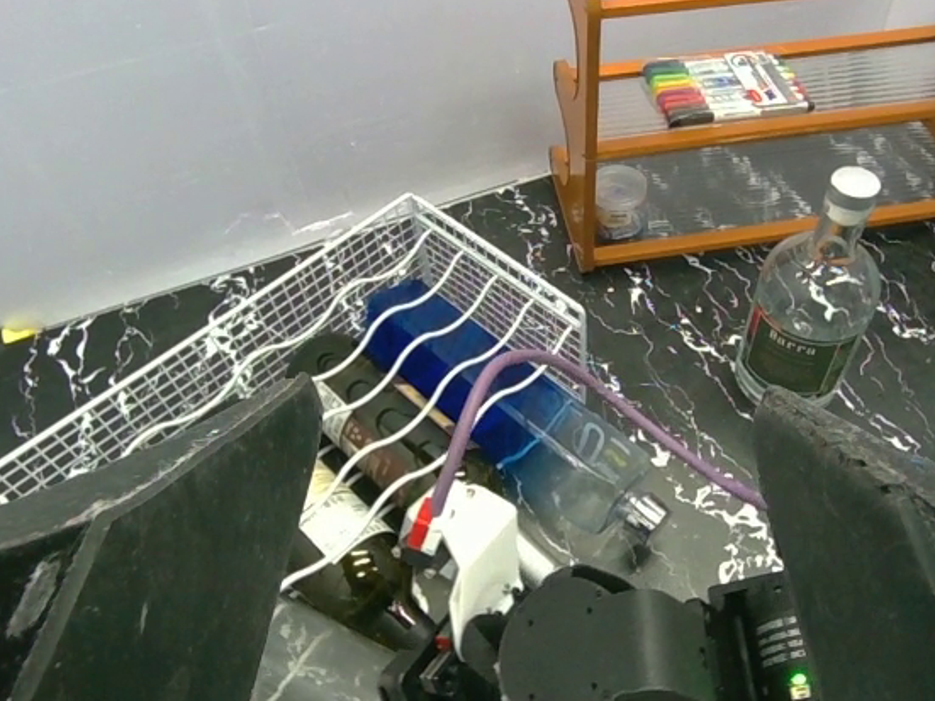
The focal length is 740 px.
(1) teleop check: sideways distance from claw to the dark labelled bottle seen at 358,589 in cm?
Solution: 12.2 cm to the left
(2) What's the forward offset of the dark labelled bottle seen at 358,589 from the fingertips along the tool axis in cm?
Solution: 8.4 cm
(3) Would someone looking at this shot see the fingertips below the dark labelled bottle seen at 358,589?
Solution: no
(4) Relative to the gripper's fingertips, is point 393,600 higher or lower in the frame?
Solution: lower
